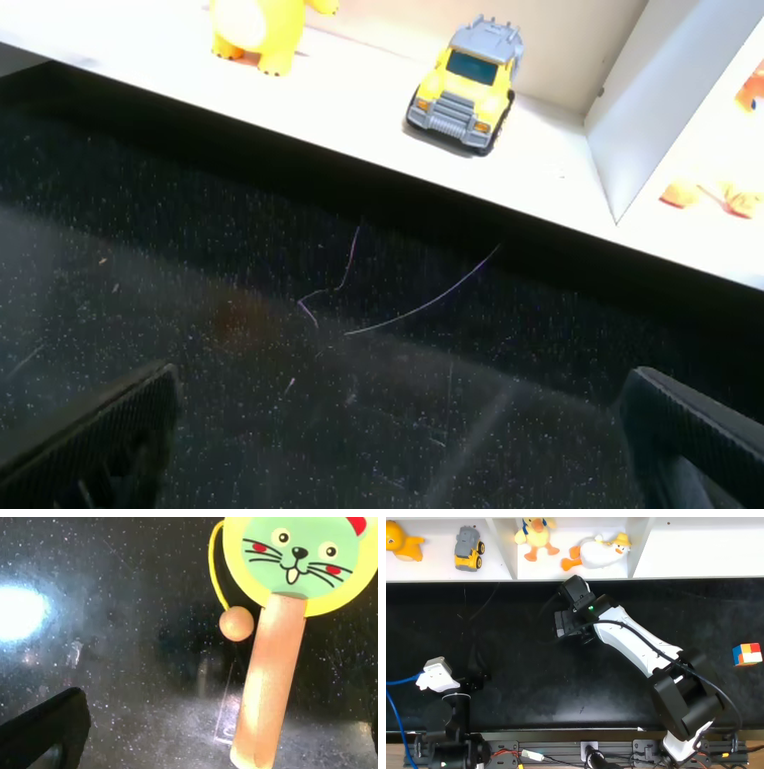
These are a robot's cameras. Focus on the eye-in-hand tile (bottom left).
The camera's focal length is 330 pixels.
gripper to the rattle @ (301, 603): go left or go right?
Right, I think.
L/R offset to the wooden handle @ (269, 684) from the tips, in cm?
About 1.0 centimetres to the right.
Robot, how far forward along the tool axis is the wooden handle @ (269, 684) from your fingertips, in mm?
5 millimetres in the pointing direction.
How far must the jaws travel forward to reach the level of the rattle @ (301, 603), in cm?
Around 1.8 centimetres to go.
